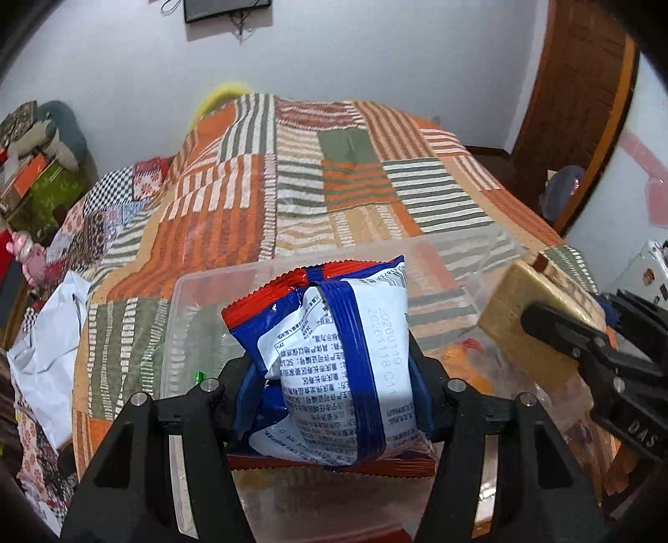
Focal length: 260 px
What's the distance to the surface at x=194, y=159 from the camera position?
16.6 in

Quick check: how far is the surface at x=194, y=159 from the surface at x=542, y=229?
24.7 in

Are the camera and the surface at x=542, y=229 separated by more than 20 in?
no

So which is further, the surface at x=502, y=334 or the surface at x=489, y=76?
the surface at x=489, y=76

How much distance lies between the surface at x=414, y=170 and the surface at x=542, y=170, point to point?
71.5 in

Let me know the depth of the surface at x=484, y=263.
10.5 in

Report the depth value at the surface at x=542, y=170.
54.0 in

